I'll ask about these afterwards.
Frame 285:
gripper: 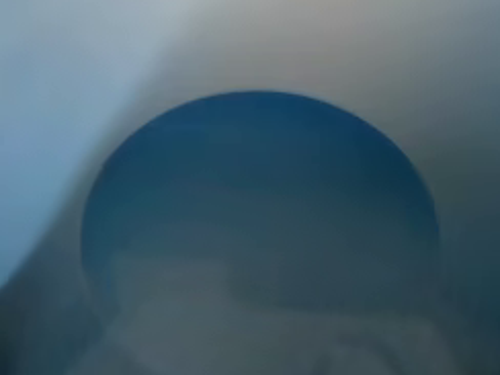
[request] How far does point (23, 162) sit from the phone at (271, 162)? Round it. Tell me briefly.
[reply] Somewhere around 0.03 meters.
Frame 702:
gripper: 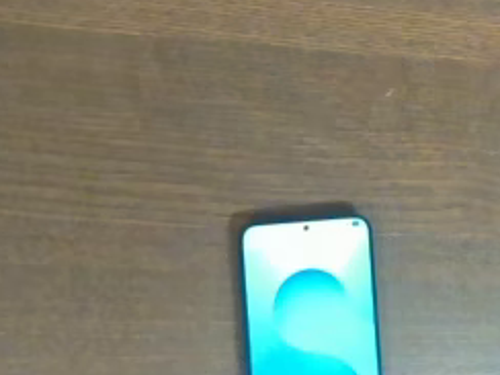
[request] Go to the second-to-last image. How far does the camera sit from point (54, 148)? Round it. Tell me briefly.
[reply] Approximately 0.08 meters.
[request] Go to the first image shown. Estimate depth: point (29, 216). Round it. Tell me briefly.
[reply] About 0.08 meters.
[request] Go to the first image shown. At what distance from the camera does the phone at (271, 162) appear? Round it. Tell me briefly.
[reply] The camera is 0.08 meters from the phone at (271, 162).
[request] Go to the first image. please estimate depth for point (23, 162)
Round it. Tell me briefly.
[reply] The depth is 0.08 meters.
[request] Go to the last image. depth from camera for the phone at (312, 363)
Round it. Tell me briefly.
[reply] I'd estimate 0.37 meters.
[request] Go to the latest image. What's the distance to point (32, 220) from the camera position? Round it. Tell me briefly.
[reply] Roughly 0.36 meters from the viewpoint.
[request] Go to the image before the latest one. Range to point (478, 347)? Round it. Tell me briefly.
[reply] Around 0.09 meters.
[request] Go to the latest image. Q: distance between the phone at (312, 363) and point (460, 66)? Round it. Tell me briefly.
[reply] About 0.20 meters, straight-line.
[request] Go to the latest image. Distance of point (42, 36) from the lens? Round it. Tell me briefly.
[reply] 0.36 meters from the camera.
